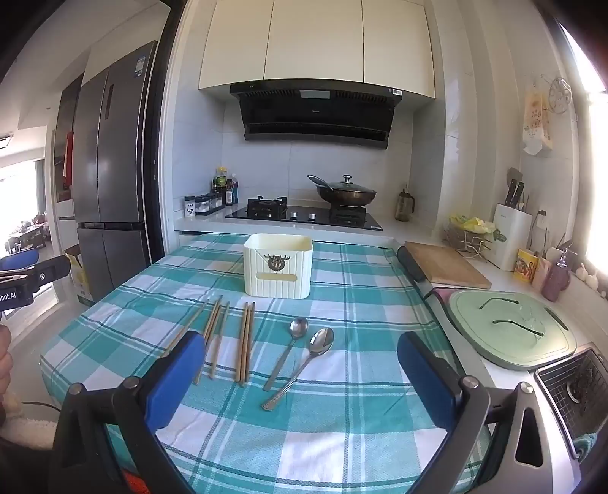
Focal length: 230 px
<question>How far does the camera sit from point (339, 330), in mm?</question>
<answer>460 mm</answer>
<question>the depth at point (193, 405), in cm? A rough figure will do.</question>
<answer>26 cm</answer>
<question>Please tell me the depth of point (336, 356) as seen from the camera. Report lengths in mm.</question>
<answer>390 mm</answer>
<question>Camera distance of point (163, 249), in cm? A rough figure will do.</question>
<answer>101 cm</answer>
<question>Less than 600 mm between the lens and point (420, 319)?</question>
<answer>yes</answer>
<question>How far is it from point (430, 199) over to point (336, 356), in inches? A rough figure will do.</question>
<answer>39 in</answer>
